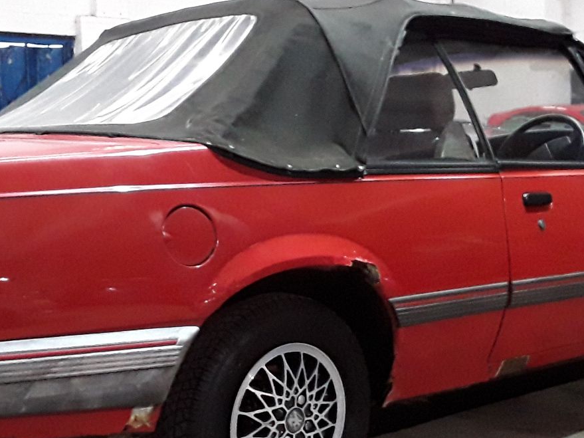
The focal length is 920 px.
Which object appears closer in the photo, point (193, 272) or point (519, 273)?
point (193, 272)

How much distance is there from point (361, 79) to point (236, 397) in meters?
0.98

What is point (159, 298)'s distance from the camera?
6.95 feet

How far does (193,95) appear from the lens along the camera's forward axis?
8.24 feet

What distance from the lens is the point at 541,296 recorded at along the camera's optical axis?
2.96m

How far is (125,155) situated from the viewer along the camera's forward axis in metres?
2.14

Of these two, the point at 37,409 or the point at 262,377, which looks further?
the point at 262,377

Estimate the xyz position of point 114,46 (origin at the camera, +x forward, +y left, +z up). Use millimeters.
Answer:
(3274, 631, 614)

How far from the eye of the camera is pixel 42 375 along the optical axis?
6.56ft

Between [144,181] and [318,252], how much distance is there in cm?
51

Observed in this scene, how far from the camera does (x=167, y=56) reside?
2.87 m

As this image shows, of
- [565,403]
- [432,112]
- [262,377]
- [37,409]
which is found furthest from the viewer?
[565,403]

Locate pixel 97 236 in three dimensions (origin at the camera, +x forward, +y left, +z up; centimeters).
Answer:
(205, 43, -4)

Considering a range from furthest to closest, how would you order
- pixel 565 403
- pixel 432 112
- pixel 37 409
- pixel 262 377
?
1. pixel 565 403
2. pixel 432 112
3. pixel 262 377
4. pixel 37 409

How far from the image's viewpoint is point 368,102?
2.62 meters

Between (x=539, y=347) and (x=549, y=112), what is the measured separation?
2.84 feet

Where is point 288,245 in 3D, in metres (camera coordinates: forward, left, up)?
(2.33, 0.01, -0.07)

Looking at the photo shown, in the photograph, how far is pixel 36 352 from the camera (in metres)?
1.99

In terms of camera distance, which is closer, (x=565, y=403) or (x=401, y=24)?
(x=401, y=24)

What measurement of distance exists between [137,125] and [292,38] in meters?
0.52

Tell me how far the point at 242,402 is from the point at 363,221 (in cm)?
58

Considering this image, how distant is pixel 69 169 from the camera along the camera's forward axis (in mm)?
2065

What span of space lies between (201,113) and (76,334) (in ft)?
2.26
